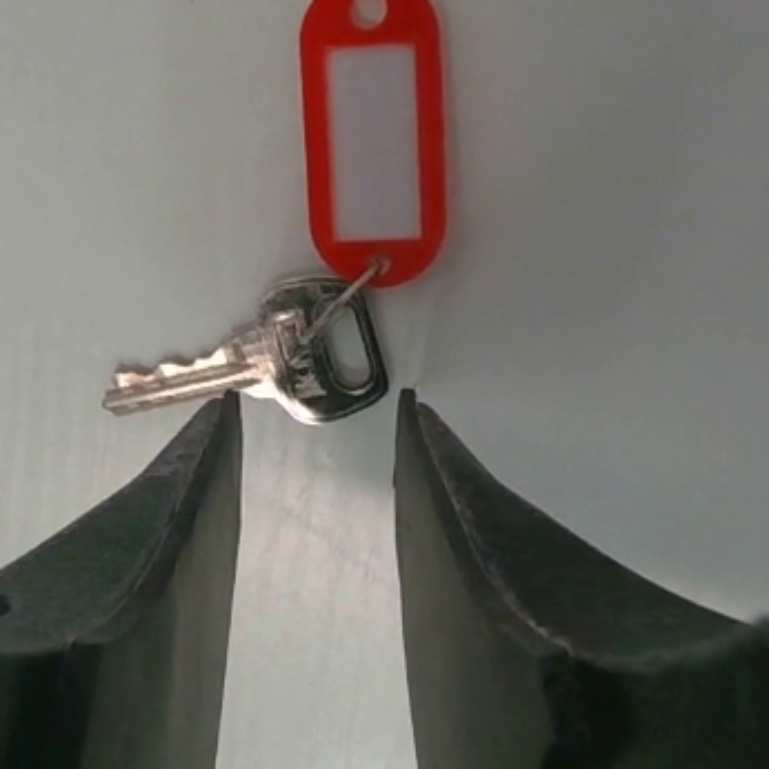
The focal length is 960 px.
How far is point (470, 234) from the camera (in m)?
0.15
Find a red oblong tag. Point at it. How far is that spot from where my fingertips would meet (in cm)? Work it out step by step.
Where the fingertips would meet: pixel (315, 427), depth ≈ 14.9 cm
Red oblong tag: pixel (367, 16), depth ≈ 15.1 cm
Forward = object depth − fingertip depth = 15.1 − 14.9 = 0.2 cm
Right of the fingertips ≈ 0.8 cm
Down from the fingertips ≈ -6.4 cm
Total distance = √(forward² + right² + down²) = √(0.2² + 0.8² + (-6.4)²) = 6.5 cm
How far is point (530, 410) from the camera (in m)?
0.16
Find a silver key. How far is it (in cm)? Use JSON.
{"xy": [274, 363], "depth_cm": 16.5}
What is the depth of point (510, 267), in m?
0.15
